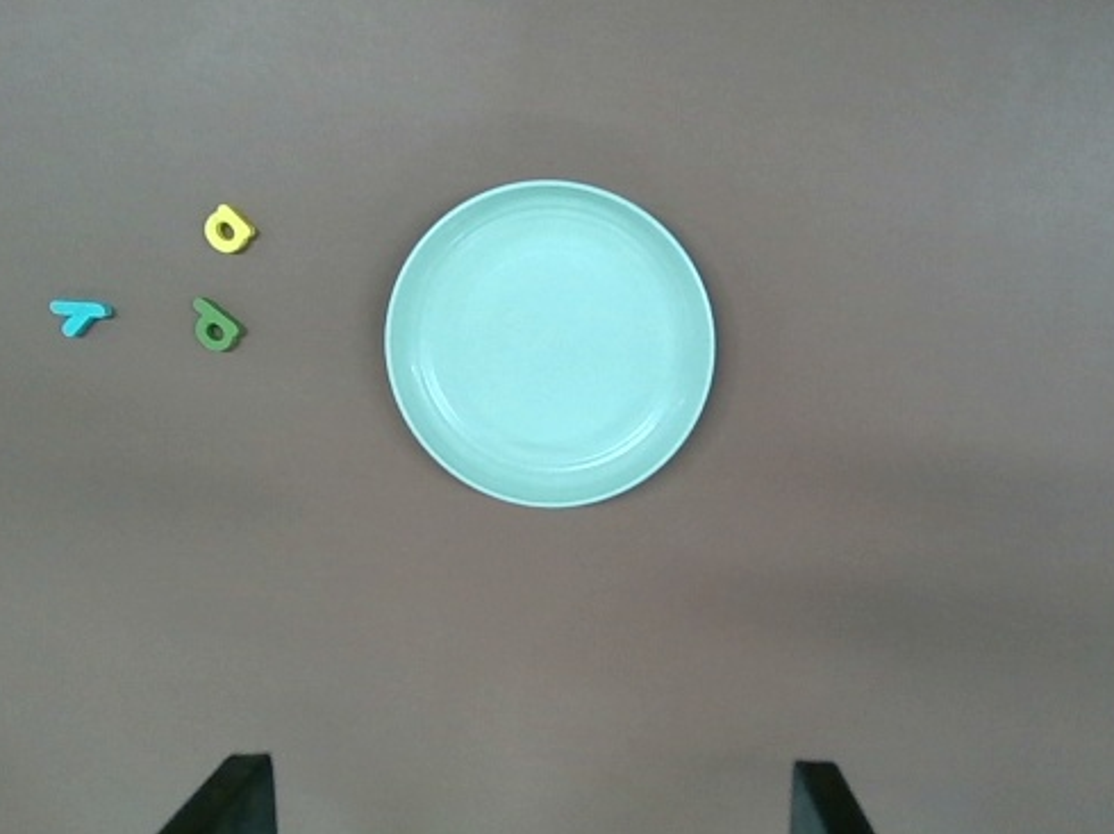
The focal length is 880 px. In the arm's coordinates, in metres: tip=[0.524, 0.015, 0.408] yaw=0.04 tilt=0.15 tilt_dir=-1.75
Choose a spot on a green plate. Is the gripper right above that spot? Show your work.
Green plate: pixel (549, 344)
Spot straight below the gripper: (595, 389)
Gap right in the picture ≈ -0.029 m
Gap up in the picture ≈ 0.029 m
Picture right, in the arm's axes = (cos(yaw), sin(yaw)) = (cos(0.04), sin(0.04)) = (0.999, 0.040)
Picture up, in the arm's axes = (-sin(yaw), cos(yaw)) = (-0.040, 0.999)
Move = gap right * picture right + gap up * picture up = -0.029 * (0.999, 0.040) + 0.029 * (-0.040, 0.999) = (-0.030, 0.028) m
Target = tip + move = (0.524, 0.015) + (-0.030, 0.028) = (0.494, 0.043) m
Distance to move = sqrt((-0.030)^2 + 0.028^2) = 0.041 m
Lined up (within 0.02 m)? 0.041 >= 0.02, so no
